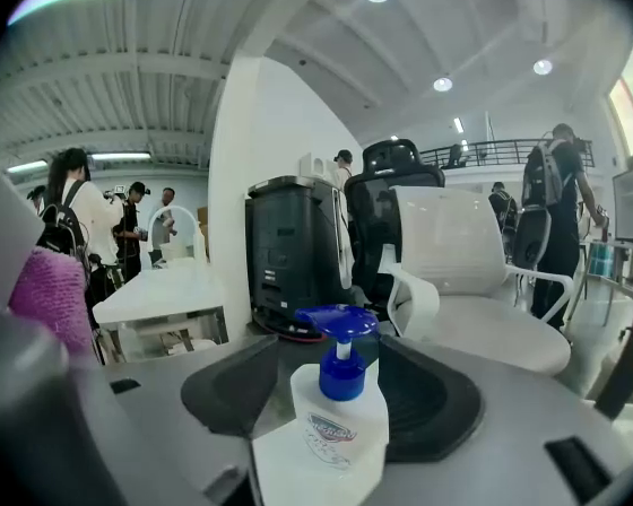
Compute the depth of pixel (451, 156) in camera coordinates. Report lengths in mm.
roughly 3463 millimeters
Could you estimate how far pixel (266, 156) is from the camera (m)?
roughly 1.902 meters
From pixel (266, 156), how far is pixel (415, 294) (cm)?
roughly 220.2 centimeters
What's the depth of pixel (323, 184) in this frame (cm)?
roughly 101.5 centimeters
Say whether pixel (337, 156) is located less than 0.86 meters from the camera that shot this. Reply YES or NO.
NO
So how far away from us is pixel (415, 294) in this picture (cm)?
roughly 28.0 centimeters
